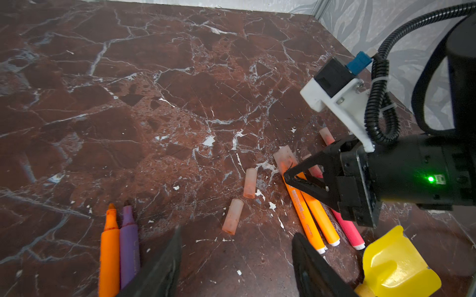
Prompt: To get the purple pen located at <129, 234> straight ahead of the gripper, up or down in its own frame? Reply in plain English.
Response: For pointing at the purple pen located at <129, 234>, the required vertical shift in the gripper's own frame is down.

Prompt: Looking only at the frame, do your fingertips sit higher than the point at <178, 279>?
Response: Yes.

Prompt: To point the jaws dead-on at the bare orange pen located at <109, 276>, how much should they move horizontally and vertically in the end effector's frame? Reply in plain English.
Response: The alignment correction needed for the bare orange pen located at <109, 276> in the gripper's own frame is 10.9 cm left and 7.1 cm down.

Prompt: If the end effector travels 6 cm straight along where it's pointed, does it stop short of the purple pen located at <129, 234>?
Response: No

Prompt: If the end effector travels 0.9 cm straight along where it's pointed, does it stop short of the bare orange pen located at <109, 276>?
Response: Yes

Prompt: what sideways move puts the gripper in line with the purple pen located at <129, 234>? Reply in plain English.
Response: For the purple pen located at <129, 234>: 10.3 cm left.

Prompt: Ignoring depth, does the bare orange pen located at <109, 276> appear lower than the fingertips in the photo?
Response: Yes.

